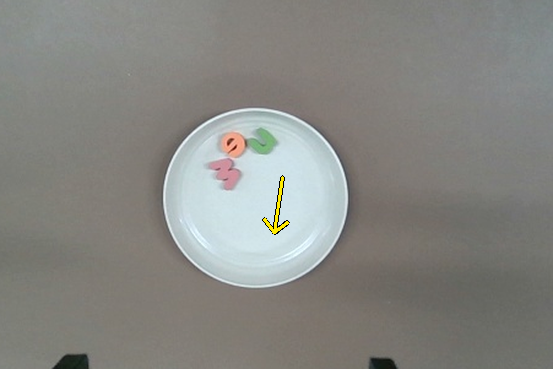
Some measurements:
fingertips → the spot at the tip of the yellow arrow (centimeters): 38
